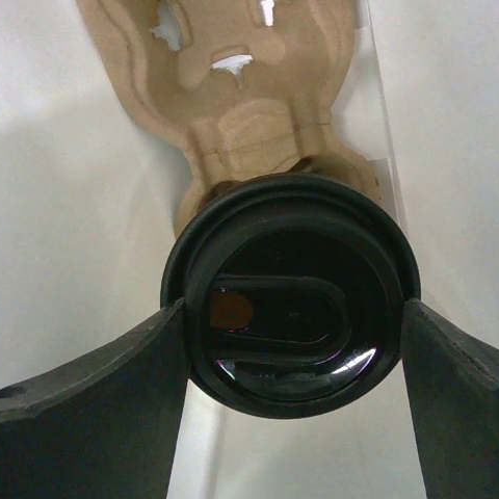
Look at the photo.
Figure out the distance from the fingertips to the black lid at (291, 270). 16 millimeters.
